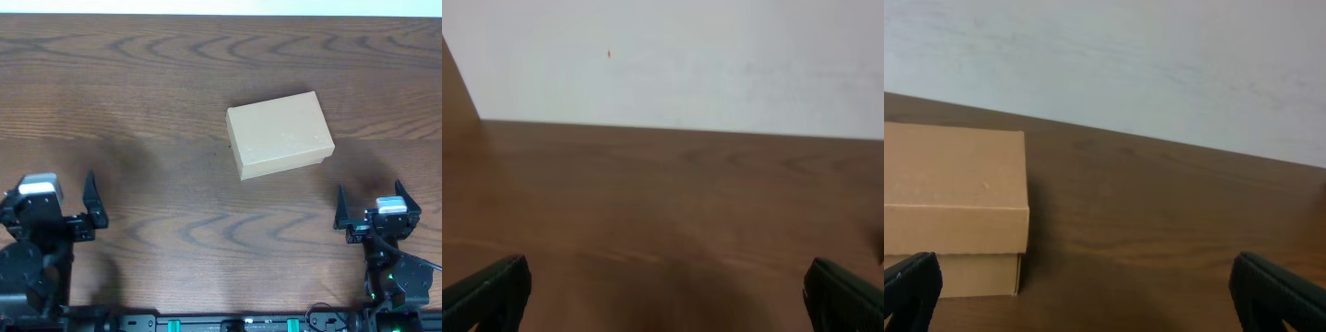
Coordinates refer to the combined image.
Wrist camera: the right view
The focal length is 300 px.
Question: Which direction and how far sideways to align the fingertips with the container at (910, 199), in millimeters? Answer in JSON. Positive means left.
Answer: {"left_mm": 117}

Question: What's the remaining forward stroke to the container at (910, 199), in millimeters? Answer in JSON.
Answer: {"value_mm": 101}

